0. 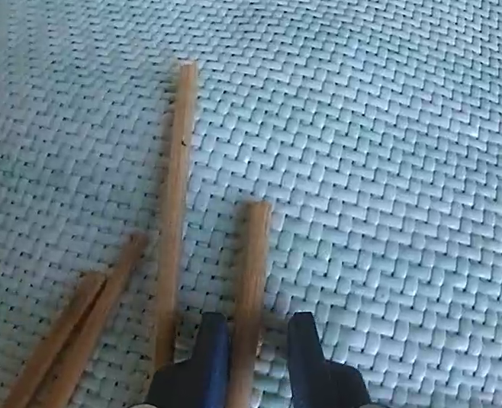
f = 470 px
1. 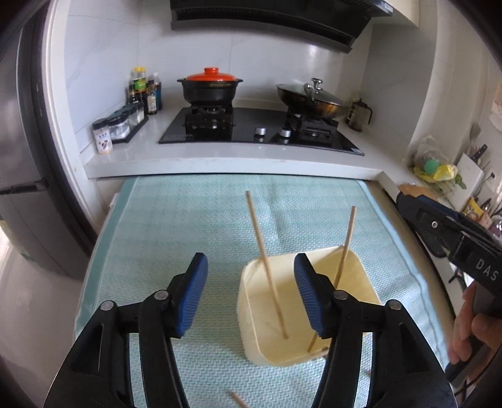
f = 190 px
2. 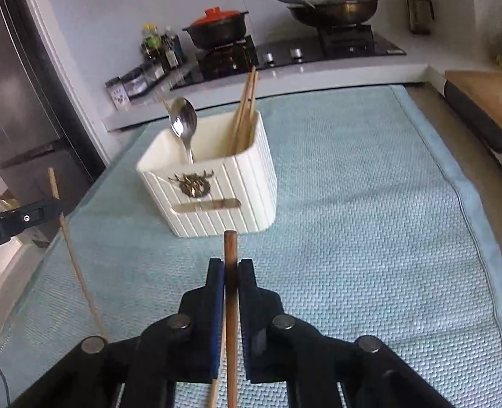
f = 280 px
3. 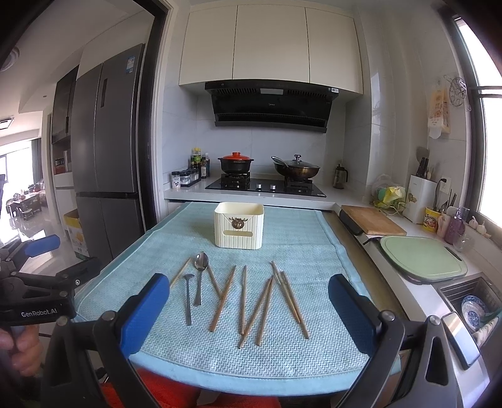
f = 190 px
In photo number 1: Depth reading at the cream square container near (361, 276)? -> 21.4 centimetres
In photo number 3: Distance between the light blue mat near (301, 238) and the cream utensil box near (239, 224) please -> 27.6 centimetres
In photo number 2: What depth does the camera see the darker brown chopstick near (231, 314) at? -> 11.6 centimetres
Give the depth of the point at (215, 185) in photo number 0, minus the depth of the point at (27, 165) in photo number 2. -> -86.2 centimetres
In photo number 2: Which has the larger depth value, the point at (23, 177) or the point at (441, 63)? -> the point at (23, 177)
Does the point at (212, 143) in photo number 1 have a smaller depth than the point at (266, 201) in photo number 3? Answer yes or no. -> yes
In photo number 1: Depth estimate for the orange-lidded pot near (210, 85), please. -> 55.6 centimetres
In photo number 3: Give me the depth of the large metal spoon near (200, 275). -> 49.5 centimetres
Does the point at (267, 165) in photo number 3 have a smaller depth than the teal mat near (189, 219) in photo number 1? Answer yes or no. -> no
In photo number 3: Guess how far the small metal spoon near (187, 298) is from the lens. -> 40.3 centimetres
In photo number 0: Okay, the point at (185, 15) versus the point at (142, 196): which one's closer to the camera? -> the point at (142, 196)
